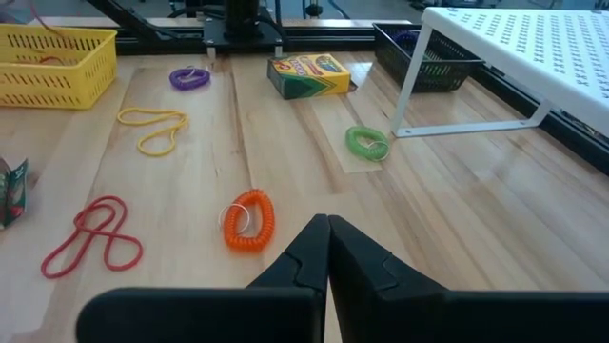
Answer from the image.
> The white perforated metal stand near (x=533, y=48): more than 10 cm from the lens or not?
yes
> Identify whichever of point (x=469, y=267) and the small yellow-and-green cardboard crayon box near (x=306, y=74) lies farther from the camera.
the small yellow-and-green cardboard crayon box near (x=306, y=74)
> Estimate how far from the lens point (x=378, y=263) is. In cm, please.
7.0 cm
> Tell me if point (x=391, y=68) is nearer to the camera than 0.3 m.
no
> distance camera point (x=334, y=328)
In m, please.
0.197 m
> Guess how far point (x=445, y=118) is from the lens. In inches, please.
15.9 in
